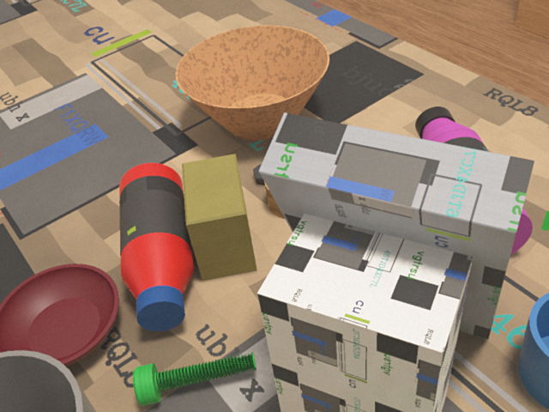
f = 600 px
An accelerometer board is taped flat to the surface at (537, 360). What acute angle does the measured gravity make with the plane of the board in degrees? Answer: 2 degrees.
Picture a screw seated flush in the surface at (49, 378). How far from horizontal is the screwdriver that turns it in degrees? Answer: 0 degrees.
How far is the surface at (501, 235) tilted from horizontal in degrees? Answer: 70 degrees.
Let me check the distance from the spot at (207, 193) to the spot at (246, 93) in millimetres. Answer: 200mm.
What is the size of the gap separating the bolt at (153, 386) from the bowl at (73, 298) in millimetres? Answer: 31mm.
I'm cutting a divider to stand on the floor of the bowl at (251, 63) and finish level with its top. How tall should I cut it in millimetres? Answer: 54mm.
